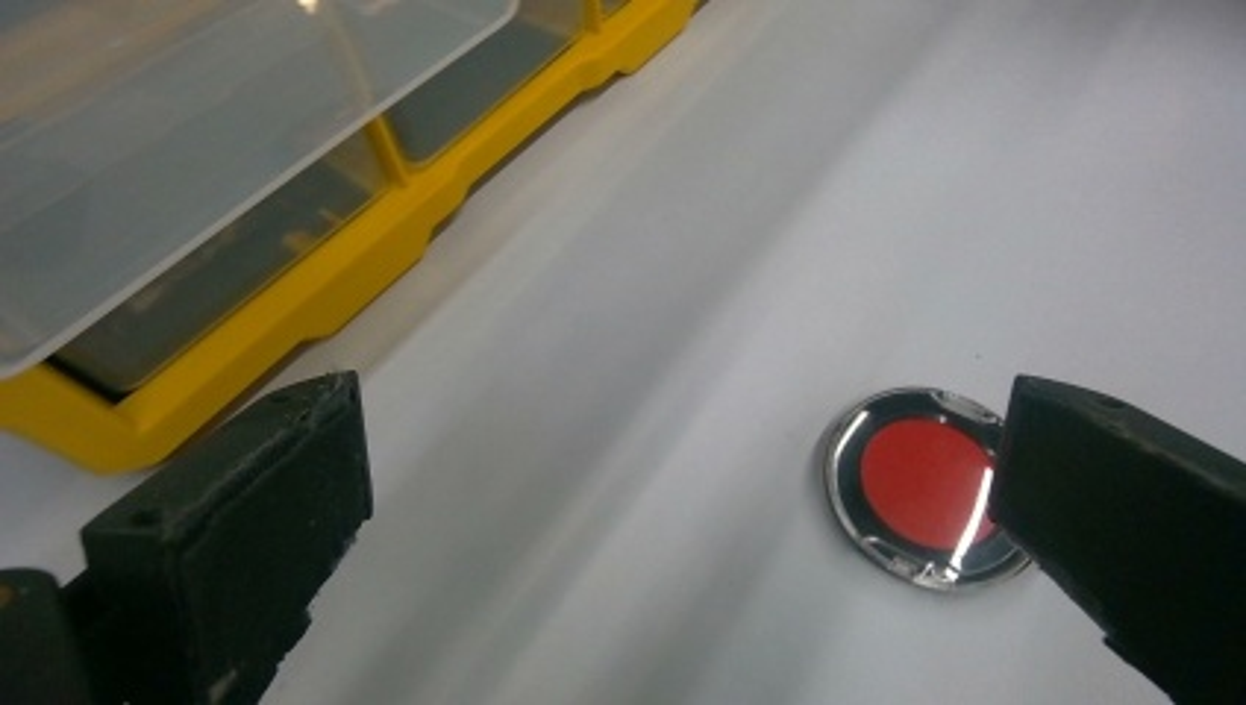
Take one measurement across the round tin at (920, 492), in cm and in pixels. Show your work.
Real size ~ 6.1 cm
Edges: (900, 389), (939, 588)
Apparent size = sqrt((939 - 900)**2 + (588 - 389)**2) = 203 px
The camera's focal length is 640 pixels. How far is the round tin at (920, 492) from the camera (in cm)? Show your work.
Distance = focal length * real size / apparent size = 640 * 6.1 / 203 = 19.2 cm
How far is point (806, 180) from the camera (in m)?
0.270
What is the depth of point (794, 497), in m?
0.195
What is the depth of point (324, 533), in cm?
7.4
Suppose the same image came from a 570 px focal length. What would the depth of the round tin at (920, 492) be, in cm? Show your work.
Distance = focal length * real size / apparent size = 570 * 6.1 / 203 = 17.1 cm
